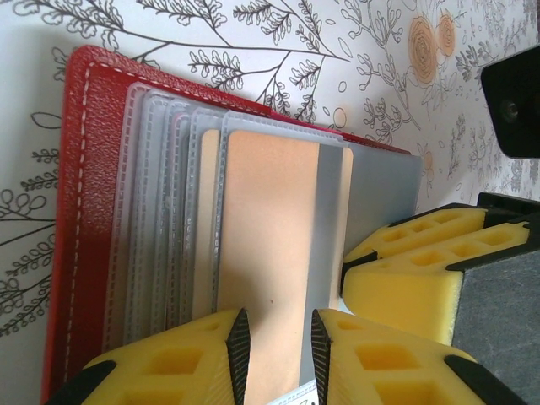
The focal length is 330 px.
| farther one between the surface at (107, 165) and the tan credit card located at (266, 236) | The tan credit card located at (266, 236) |
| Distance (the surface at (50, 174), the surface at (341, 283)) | 10.2 cm |
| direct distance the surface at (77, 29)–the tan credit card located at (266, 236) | 7.0 cm |
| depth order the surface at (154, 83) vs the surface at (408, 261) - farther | The surface at (408, 261) |
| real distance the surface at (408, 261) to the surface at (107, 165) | 9.8 cm |
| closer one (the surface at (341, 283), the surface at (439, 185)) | The surface at (341, 283) |
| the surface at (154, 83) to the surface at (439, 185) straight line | 19.9 cm |
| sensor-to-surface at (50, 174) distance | 7.2 cm |
